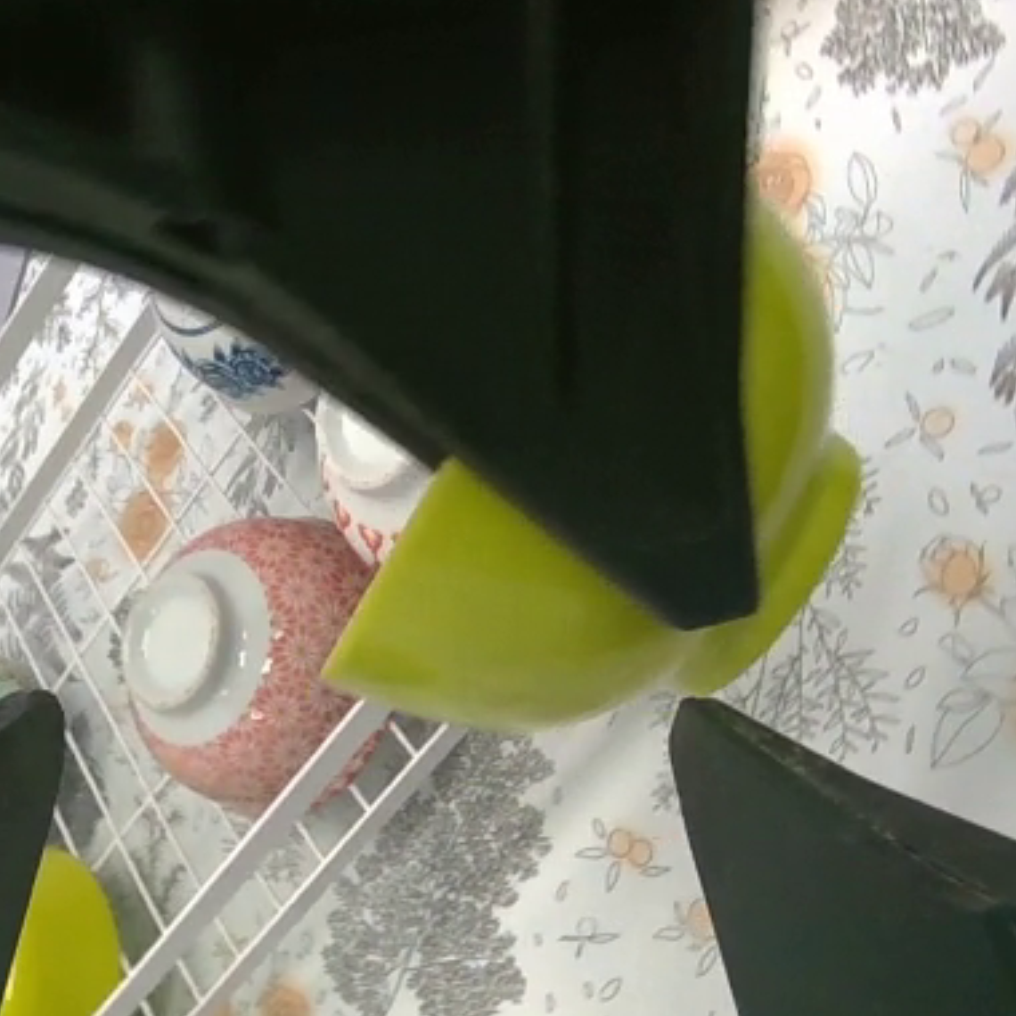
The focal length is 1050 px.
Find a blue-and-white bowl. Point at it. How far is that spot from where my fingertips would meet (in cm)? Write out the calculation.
Where the fingertips would meet: at (365, 719), depth: about 14.9 cm
Blue-and-white bowl: at (196, 348), depth: about 40.9 cm
Ahead = object depth - fingertip depth = 40.9 - 14.9 = 26.0 cm
Right of the fingertips: about -6.8 cm
Down from the fingertips: about -11.3 cm
Distance = sqrt(ahead^2 + right^2 + down^2) = sqrt(26.0^2 + (-6.8)^2 + (-11.3)^2) = 29.2 cm
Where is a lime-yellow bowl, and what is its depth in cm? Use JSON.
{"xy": [65, 969], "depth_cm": 40.7}
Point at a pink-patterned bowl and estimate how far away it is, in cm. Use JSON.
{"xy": [231, 635], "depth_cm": 35.0}
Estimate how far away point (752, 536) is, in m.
0.131
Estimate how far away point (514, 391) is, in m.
0.118
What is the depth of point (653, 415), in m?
0.124
